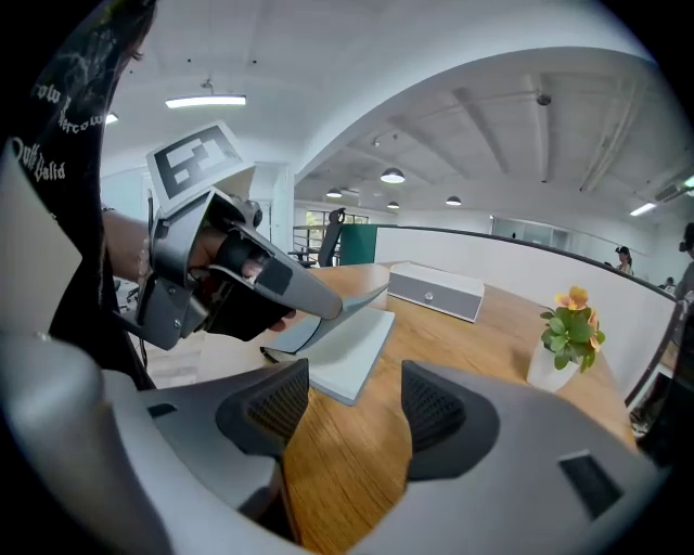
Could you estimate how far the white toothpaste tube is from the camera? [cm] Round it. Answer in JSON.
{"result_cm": null}
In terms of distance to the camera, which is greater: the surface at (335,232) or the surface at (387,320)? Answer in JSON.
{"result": "surface at (335,232)"}
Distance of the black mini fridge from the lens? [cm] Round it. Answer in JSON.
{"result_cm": null}
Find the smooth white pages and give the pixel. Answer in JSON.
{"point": [354, 359]}
